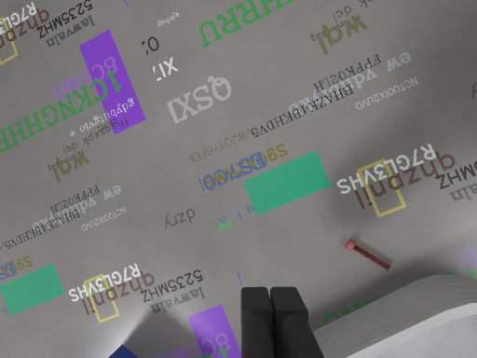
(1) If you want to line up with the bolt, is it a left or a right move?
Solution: right
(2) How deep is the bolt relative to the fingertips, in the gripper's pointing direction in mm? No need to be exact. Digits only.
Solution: 44
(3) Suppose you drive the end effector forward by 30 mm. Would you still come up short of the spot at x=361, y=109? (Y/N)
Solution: Y
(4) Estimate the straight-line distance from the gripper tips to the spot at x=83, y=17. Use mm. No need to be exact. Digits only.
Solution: 198
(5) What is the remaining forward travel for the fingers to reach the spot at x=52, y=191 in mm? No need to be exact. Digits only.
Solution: 81
